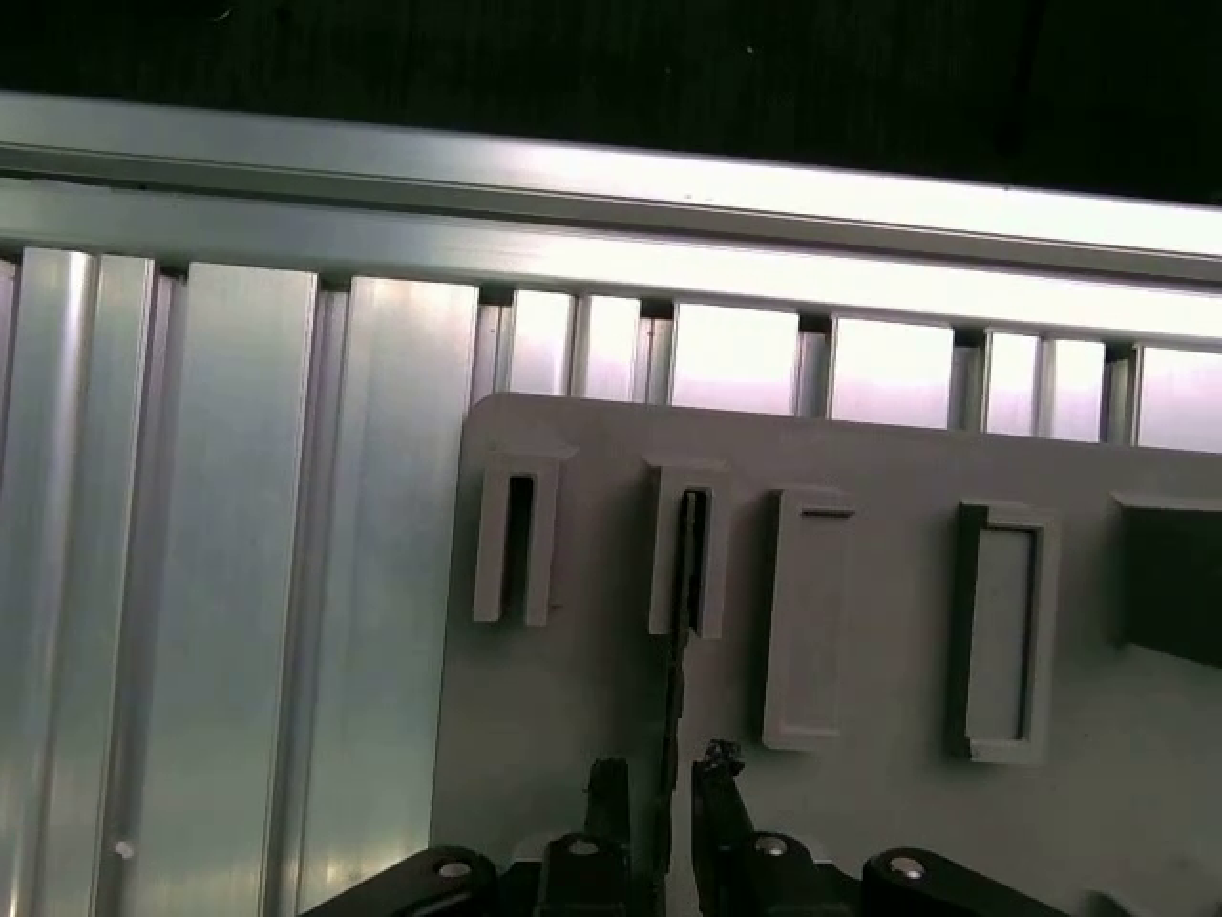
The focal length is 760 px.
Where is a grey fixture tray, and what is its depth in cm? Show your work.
Location: (930, 602)
Opposite edges: (826, 848), (863, 426)
Span in the image = sqrt((863 - 826)^2 + (848 - 426)^2) = 424 px
Physical span ≈ 10.1 cm
Distance from the camera = focal length * physical span / span in the image = 760 * 10.1 / 424 = 18.1 cm
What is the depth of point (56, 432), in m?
0.179
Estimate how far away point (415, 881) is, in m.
0.108
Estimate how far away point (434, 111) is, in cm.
99.5
